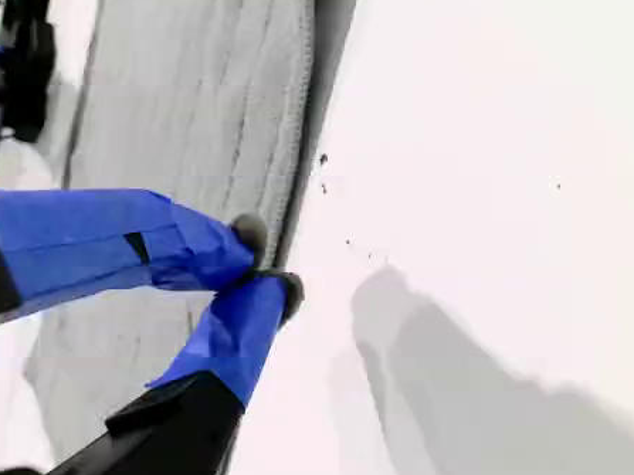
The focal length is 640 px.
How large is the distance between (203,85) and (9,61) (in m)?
0.394

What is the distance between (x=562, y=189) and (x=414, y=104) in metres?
0.048

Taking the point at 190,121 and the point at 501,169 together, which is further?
the point at 190,121

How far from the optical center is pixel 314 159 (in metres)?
0.185

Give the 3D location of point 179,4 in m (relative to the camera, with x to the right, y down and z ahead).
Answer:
(-0.065, -0.110, 0.302)

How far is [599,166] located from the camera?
10.9 cm

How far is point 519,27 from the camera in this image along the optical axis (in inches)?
4.98

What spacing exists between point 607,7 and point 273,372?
128 mm

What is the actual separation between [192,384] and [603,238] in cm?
7.1

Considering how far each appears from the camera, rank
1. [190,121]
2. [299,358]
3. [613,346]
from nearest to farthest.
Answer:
[613,346] < [299,358] < [190,121]

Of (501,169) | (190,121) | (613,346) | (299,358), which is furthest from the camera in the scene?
(190,121)

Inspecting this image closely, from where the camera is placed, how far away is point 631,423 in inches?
3.87

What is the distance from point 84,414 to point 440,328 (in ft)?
0.856

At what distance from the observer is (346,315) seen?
16.1 cm

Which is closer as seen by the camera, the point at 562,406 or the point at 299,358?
the point at 562,406

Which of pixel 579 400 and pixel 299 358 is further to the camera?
pixel 299 358

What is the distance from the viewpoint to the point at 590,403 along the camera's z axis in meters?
0.104

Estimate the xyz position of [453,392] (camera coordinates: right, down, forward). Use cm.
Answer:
(2.7, 3.1, 12.8)

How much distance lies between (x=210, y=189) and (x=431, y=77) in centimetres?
11.6

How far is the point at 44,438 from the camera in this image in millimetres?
412

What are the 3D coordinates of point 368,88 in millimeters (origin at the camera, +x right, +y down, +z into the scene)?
(13, -39, 167)

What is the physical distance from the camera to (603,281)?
10.5 centimetres

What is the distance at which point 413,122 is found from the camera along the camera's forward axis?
0.150 m
